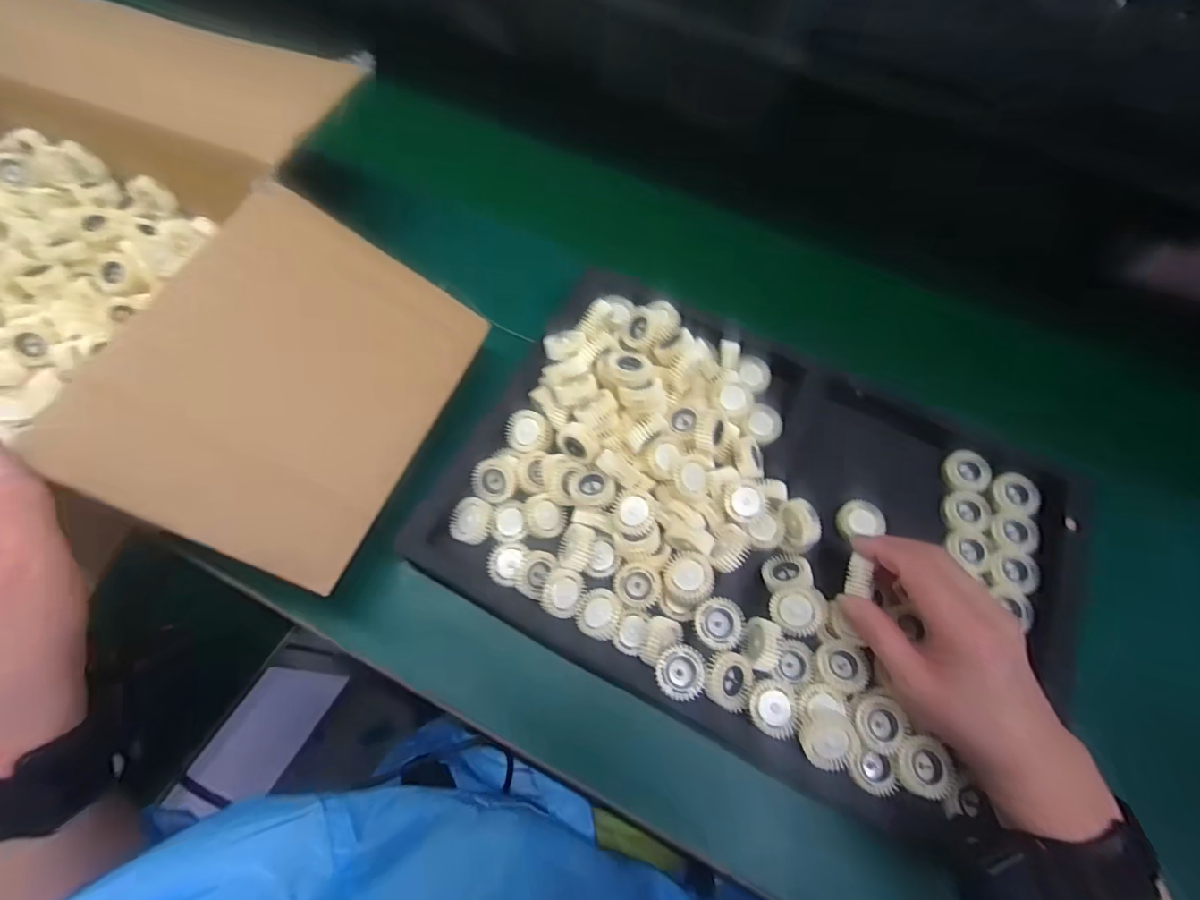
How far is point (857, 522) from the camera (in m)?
0.373
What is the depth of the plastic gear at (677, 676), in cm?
32.5
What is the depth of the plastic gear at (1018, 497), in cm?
37.5
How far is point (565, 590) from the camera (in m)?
0.342
